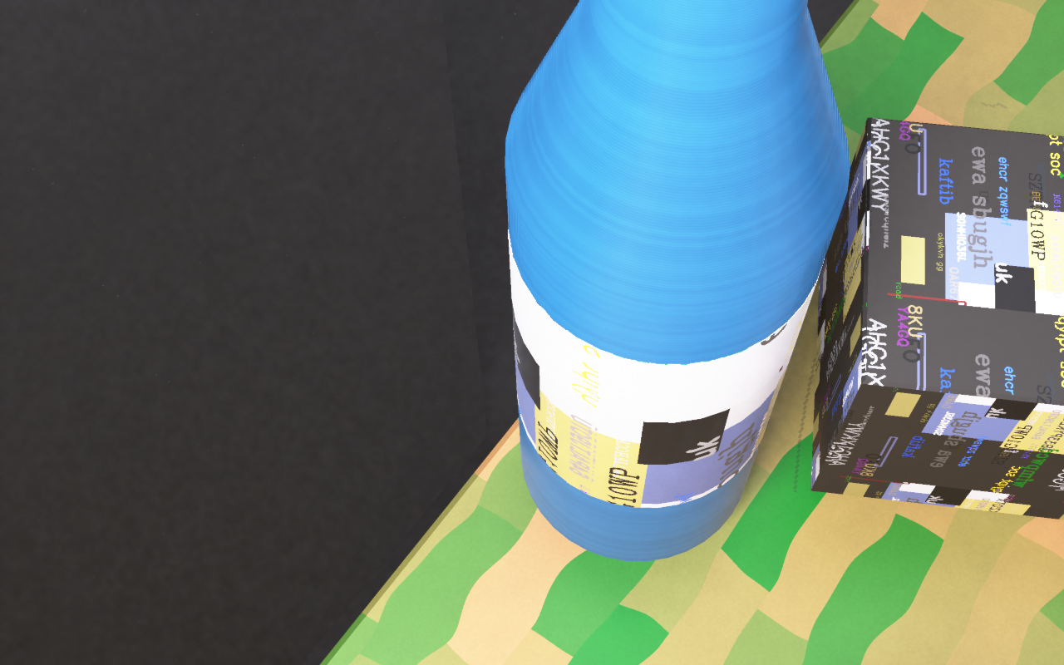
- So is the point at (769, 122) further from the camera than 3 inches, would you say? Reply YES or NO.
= YES
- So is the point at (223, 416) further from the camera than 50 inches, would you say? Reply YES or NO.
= NO
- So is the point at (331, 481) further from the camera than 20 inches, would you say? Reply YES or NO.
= YES
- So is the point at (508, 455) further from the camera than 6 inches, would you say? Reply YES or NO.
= YES
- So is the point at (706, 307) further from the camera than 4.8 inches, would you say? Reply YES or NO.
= YES
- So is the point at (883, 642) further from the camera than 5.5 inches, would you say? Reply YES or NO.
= YES
